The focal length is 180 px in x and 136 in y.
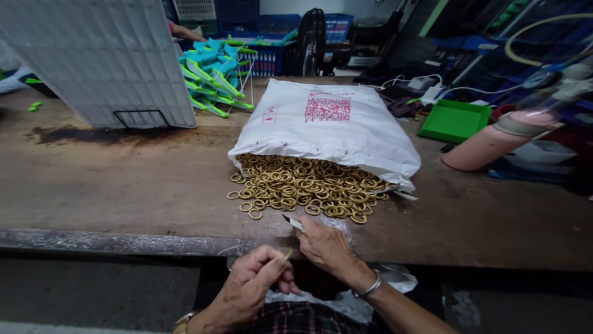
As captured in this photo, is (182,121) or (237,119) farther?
(237,119)

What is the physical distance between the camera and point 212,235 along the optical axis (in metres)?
0.318

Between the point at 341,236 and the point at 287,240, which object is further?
the point at 287,240

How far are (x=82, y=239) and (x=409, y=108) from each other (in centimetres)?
108.5

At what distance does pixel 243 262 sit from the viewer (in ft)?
0.656

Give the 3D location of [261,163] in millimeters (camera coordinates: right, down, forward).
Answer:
(-95, -13, 466)

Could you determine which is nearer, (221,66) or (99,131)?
(99,131)

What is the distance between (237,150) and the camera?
1.308 feet

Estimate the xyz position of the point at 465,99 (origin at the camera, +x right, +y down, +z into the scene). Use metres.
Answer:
(0.643, -0.349, 0.923)

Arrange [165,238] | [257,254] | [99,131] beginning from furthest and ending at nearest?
[99,131], [165,238], [257,254]

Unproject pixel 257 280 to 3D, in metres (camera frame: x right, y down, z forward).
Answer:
(-0.043, 0.167, 0.185)

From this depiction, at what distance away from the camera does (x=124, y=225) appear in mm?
296

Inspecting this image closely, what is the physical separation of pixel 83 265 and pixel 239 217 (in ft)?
3.734

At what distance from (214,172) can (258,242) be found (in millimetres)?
261

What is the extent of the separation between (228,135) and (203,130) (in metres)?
0.100

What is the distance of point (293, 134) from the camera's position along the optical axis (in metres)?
0.443

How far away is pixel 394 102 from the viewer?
0.847m

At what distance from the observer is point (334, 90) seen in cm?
94.2

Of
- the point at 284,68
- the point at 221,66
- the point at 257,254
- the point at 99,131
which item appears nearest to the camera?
the point at 257,254

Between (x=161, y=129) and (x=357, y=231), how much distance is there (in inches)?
28.18

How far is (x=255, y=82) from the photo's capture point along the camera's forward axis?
3.215ft

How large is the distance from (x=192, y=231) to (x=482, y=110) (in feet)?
3.453

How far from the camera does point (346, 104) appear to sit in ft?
2.226
